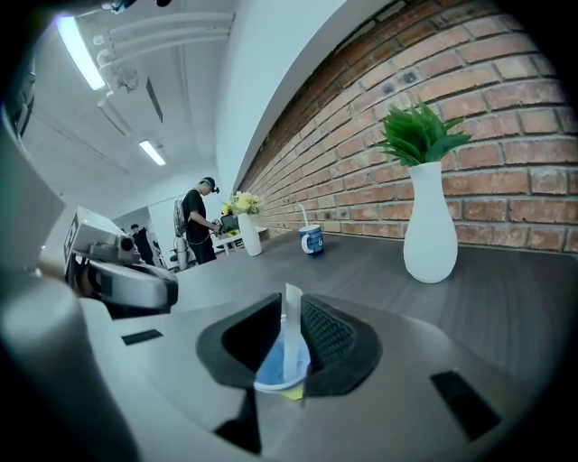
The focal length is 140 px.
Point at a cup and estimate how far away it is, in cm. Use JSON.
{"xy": [312, 239], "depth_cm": 43.2}
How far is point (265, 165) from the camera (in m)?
1.07
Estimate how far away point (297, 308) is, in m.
0.10
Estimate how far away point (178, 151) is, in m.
2.79
